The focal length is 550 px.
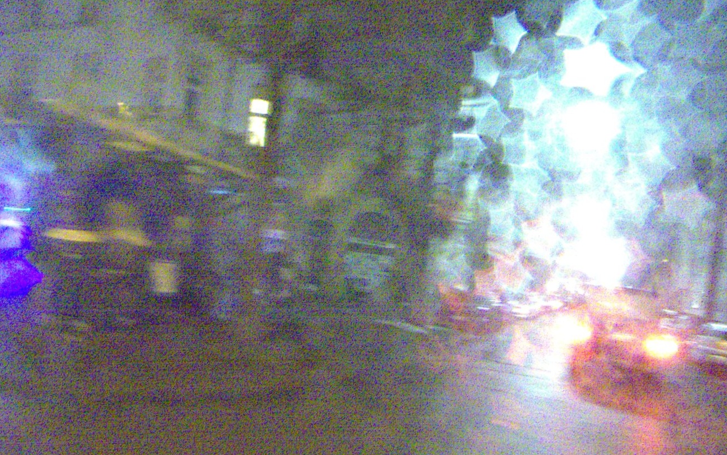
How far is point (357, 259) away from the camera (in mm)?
24936

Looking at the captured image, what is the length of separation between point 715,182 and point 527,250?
1860 centimetres

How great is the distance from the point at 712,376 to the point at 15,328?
55.3 ft

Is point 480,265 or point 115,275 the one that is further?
point 480,265

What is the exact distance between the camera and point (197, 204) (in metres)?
10.2

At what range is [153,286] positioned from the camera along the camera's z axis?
8364mm

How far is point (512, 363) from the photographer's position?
1205 centimetres

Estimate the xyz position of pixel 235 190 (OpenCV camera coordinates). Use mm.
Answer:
(-2772, -765, 11769)

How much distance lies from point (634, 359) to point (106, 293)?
32.6 ft

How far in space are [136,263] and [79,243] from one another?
2.84 feet

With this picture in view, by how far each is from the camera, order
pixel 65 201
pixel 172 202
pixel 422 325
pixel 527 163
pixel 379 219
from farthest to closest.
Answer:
pixel 379 219, pixel 422 325, pixel 527 163, pixel 172 202, pixel 65 201

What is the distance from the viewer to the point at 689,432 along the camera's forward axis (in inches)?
303

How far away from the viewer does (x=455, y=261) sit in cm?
3194

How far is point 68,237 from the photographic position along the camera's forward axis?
6.73 meters

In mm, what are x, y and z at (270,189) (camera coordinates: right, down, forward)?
(-1338, -524, 7864)

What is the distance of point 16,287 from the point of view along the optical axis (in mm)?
7258

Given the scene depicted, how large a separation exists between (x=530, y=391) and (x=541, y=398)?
1.73 ft

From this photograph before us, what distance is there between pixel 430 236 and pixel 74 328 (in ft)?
33.7

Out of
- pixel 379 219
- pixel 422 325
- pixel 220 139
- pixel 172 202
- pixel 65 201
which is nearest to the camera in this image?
pixel 65 201

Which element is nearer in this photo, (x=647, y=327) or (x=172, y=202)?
(x=172, y=202)

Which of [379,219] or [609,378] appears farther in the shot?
[379,219]

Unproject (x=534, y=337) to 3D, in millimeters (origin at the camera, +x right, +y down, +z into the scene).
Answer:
(5979, 3728, 19679)

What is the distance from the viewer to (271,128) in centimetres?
788
